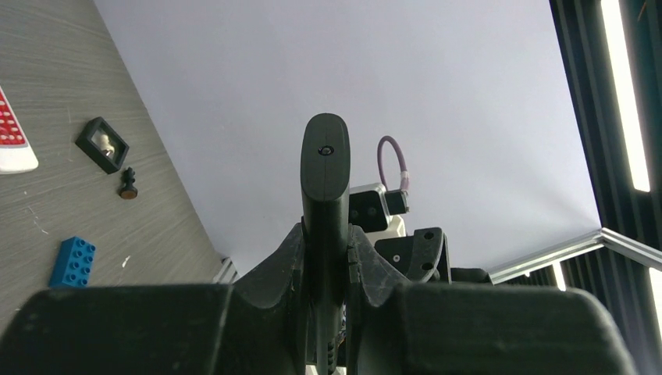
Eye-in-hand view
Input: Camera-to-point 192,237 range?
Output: 73.4 centimeters
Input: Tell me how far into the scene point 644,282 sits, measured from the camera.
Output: 217.1 centimeters
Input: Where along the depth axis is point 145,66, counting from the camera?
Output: 73.9 centimeters
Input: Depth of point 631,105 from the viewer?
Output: 193.4 centimeters
